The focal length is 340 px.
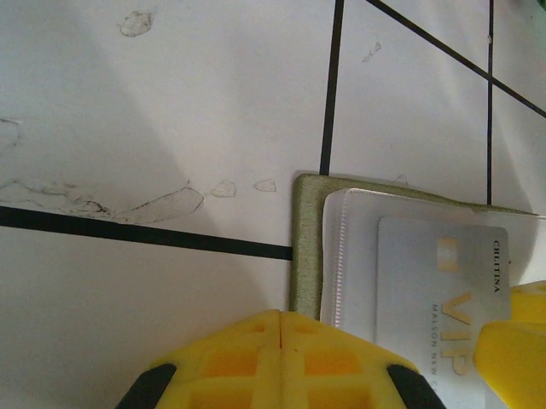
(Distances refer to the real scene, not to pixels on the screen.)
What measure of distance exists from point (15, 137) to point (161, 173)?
3.0cm

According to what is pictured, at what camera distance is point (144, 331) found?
0.079 m

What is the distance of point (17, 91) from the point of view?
0.229ft

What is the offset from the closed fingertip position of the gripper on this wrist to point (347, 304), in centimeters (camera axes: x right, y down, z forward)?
(2.0, -0.6, 0.3)

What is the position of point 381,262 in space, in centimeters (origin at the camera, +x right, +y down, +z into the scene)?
(3.4, 1.7, 10.3)

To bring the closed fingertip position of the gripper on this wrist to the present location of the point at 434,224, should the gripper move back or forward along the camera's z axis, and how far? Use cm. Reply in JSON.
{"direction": "forward", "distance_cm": 2.1}

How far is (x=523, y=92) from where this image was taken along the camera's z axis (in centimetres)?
18.6

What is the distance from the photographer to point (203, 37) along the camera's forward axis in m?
0.092

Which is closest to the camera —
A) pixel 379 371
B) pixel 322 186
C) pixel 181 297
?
pixel 379 371

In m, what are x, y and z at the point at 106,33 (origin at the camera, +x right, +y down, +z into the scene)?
(-0.039, -0.041, 0.079)

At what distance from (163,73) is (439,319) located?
0.368 feet

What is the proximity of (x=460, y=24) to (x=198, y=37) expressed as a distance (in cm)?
13.4

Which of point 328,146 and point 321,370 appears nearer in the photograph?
point 321,370

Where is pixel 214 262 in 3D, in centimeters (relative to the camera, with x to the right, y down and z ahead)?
(-1.5, 1.5, 8.9)

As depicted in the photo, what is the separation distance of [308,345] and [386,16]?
12.6cm

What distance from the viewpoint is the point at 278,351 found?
6.9 centimetres

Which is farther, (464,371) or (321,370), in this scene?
(464,371)

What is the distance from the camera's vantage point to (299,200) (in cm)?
10.1

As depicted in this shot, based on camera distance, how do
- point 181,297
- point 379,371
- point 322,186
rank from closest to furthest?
point 379,371, point 181,297, point 322,186

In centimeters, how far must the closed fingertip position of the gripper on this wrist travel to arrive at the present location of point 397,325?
3.9

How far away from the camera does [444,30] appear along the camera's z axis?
0.152 meters

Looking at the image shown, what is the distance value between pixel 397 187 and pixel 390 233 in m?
0.023

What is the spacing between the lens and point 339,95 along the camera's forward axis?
4.55 inches

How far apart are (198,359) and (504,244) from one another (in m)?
0.114

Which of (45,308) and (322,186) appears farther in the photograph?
(322,186)

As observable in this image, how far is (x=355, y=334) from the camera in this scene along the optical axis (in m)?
0.096

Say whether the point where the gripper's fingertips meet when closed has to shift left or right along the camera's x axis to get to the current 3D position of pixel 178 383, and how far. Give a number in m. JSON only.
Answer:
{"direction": "left", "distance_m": 0.018}
